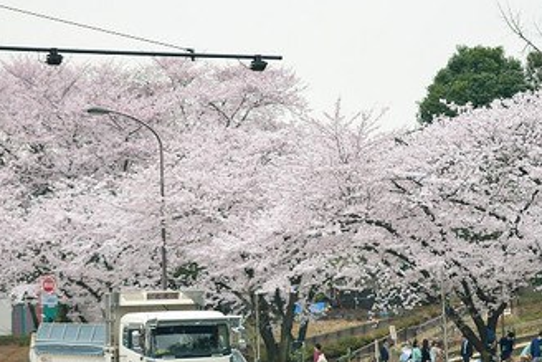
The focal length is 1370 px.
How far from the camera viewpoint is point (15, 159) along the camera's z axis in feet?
199

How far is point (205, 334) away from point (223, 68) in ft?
101

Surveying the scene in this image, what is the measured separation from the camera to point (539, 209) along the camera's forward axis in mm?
38649

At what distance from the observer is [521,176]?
40697mm

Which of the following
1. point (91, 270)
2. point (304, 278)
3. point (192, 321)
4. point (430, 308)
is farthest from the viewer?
point (430, 308)

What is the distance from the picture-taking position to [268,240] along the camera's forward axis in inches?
1773

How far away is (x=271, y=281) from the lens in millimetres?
44703

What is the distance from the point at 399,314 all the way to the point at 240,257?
22.2 meters

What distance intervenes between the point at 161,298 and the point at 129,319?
1990mm

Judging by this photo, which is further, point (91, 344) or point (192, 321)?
point (91, 344)

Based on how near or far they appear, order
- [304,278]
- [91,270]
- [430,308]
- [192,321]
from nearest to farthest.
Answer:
[192,321] → [304,278] → [91,270] → [430,308]

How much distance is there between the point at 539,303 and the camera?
2672 inches

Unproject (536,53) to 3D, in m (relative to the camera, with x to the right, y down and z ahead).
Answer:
(14.16, -6.80, 72.99)

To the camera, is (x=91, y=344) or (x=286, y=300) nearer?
(x=91, y=344)

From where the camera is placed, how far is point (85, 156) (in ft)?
195

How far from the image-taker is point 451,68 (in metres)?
77.3

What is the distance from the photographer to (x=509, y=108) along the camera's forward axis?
43.2 m

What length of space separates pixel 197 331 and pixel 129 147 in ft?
90.6

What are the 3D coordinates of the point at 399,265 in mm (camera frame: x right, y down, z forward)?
(3928, 2585, 41963)

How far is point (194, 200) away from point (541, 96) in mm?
14179

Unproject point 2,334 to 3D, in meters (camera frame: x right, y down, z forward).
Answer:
(-14.94, 8.56, 76.85)

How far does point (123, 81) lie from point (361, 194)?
77.7ft
